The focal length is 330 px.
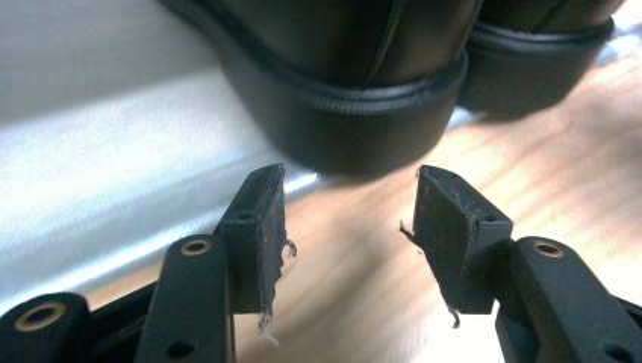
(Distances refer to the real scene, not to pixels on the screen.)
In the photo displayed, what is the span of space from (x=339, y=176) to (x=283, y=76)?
5.0 centimetres

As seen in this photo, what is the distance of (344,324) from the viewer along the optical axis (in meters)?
0.111

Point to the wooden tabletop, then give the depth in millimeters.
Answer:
[364, 301], 115 millimeters

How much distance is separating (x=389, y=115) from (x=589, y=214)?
106 millimetres

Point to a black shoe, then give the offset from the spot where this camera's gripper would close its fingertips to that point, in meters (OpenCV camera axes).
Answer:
(356, 91), offset (0.002, -0.036, -0.010)

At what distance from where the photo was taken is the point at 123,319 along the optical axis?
0.209 feet

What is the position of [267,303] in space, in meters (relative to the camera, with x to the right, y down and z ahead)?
(-0.013, 0.030, 0.080)

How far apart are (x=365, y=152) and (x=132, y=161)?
0.094m

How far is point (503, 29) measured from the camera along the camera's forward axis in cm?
12.5

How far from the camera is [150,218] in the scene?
0.119 m

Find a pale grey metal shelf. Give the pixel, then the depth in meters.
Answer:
(99, 152), 0.133 meters

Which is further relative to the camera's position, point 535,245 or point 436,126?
point 436,126

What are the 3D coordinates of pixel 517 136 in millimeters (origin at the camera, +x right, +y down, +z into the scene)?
(95, -22, 159)

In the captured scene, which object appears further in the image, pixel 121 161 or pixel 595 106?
pixel 595 106

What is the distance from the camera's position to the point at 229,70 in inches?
5.82

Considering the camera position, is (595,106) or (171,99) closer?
(171,99)

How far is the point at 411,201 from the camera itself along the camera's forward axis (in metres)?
0.136

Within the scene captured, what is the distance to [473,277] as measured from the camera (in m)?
0.076

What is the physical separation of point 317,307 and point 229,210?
5.5 centimetres

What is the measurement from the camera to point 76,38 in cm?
16.6
